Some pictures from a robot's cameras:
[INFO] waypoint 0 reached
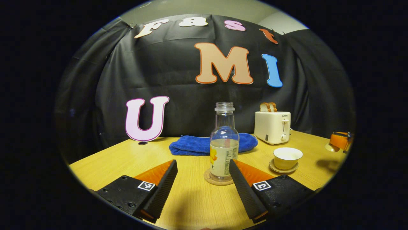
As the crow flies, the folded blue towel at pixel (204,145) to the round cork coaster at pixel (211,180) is 19.4 centimeters.
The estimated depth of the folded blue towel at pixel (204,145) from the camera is 38.1 centimeters.
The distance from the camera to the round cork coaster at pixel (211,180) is 19.2 centimeters.
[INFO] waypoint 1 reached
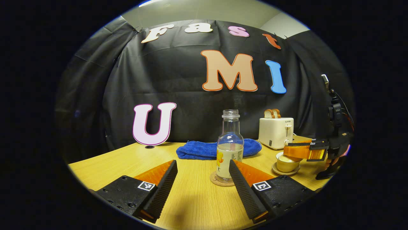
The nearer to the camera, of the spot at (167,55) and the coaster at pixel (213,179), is the coaster at pixel (213,179).
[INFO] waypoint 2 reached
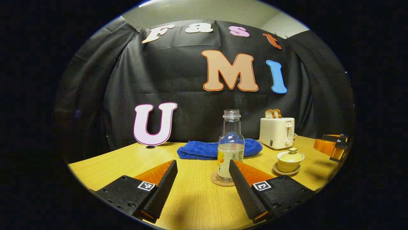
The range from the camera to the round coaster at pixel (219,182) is 20.2 centimeters.
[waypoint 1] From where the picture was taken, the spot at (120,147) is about 51.6 centimeters away.
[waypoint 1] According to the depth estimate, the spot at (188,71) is 58.7 centimeters from the camera.
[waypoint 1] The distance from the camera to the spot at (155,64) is 58.9 centimeters.
